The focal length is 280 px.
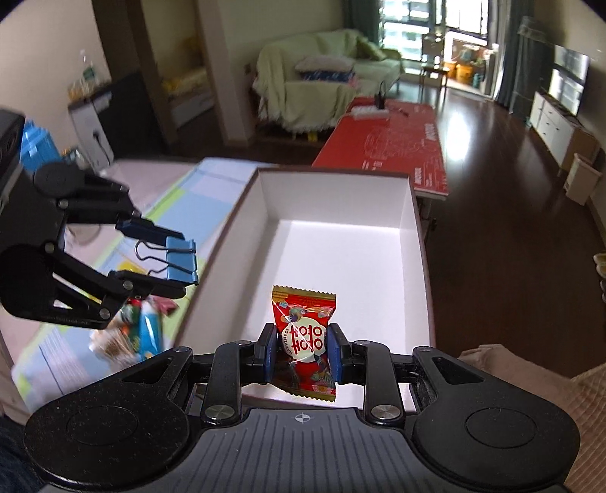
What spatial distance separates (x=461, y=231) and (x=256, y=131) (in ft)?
6.169

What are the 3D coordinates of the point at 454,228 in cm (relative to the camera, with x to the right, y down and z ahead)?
(90.0, -20.0, 149.9)

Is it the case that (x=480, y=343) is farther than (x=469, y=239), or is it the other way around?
(x=469, y=239)

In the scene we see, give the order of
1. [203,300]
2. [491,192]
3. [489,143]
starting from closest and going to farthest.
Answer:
[203,300], [491,192], [489,143]

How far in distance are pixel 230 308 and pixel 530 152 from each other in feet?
11.124

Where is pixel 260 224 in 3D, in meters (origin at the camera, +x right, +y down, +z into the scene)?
(-0.070, -0.064, 0.465)

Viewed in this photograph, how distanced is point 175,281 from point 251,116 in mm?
2407

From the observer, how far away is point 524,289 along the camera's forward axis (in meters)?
1.177

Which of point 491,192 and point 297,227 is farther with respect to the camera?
point 491,192

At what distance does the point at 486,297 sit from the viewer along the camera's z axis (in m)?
1.182

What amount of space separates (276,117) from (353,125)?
1.262 meters

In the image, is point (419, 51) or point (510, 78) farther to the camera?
point (419, 51)

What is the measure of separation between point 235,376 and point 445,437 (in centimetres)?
5.7

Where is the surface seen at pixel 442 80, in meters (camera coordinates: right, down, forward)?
(2.139, -2.770, 3.269)

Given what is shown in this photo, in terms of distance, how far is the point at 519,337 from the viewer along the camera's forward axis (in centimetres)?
101.5

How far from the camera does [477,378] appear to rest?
6.5 centimetres

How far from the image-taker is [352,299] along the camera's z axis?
398mm

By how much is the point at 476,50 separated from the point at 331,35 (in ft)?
10.780

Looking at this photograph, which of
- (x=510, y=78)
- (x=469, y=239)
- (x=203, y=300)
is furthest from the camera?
(x=510, y=78)

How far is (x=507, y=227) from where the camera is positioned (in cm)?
147.7

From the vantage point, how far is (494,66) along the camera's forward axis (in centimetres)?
292.1

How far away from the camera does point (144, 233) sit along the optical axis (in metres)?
0.195

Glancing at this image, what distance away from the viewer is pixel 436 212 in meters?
1.597
